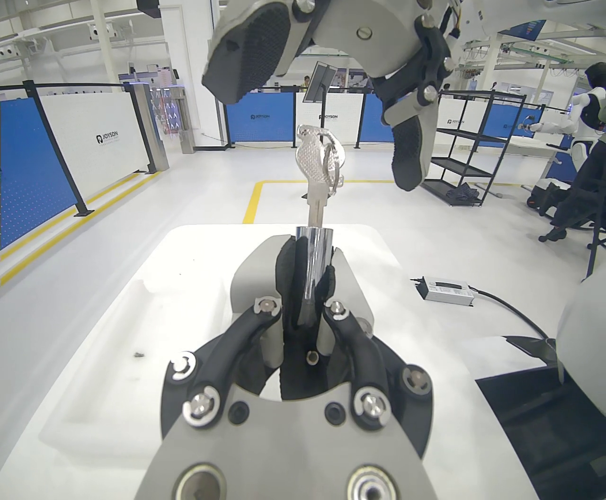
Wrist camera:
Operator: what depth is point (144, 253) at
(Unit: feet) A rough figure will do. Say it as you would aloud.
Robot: Five feet.
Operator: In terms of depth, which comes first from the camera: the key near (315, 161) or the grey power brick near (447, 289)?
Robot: The key.
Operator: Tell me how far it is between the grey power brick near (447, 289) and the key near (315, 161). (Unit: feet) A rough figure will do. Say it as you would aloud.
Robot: Five feet.
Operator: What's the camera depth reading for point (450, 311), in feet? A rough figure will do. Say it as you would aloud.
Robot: Four feet.
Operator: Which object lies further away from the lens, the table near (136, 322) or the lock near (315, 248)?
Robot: The table.
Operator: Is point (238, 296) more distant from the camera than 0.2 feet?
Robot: Yep.
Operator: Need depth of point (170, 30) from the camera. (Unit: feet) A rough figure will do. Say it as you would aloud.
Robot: Twelve feet.
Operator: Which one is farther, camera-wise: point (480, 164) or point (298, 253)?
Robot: Point (480, 164).
